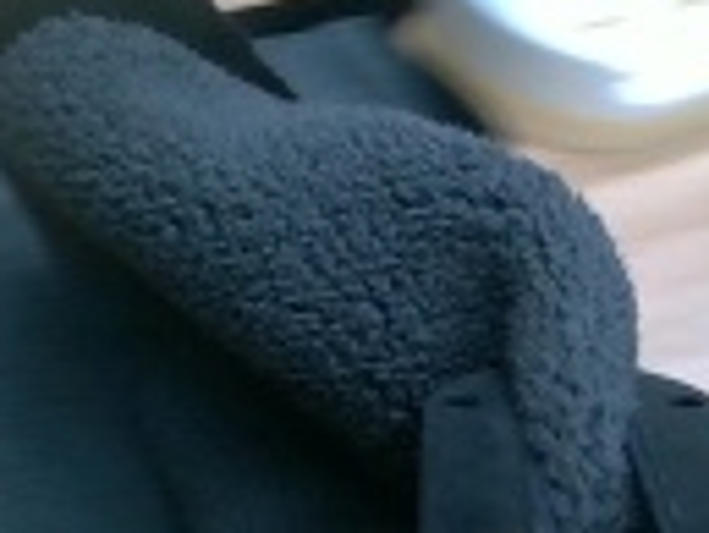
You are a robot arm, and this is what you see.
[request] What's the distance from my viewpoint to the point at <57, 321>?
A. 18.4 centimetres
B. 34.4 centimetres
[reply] A. 18.4 centimetres
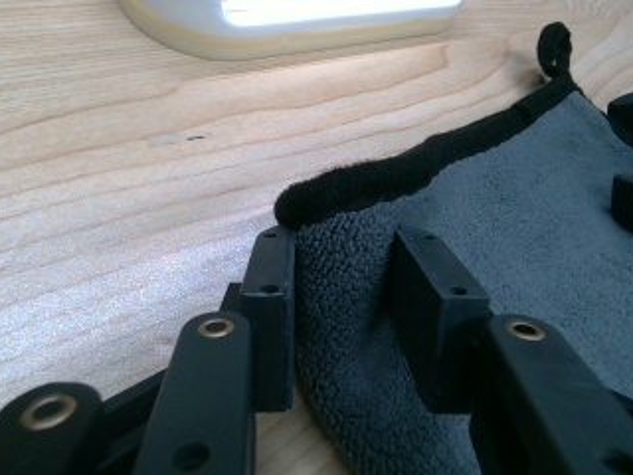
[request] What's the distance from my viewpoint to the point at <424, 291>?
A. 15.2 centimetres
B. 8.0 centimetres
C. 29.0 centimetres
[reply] B. 8.0 centimetres
